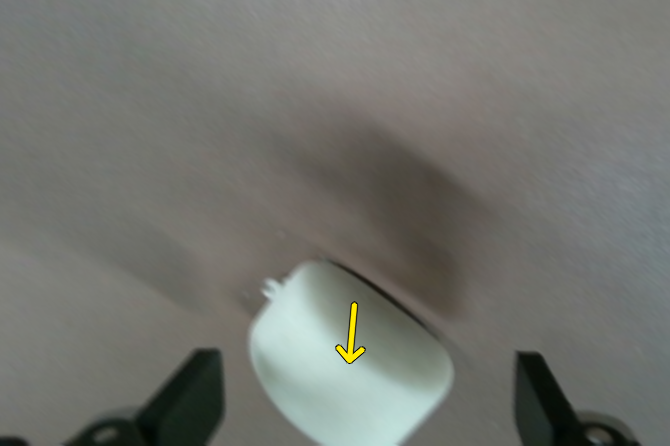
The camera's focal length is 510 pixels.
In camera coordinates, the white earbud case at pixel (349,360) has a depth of 14.9 centimetres.
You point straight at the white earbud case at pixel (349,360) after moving 0.5 centimetres to the left and 1.4 centimetres up.
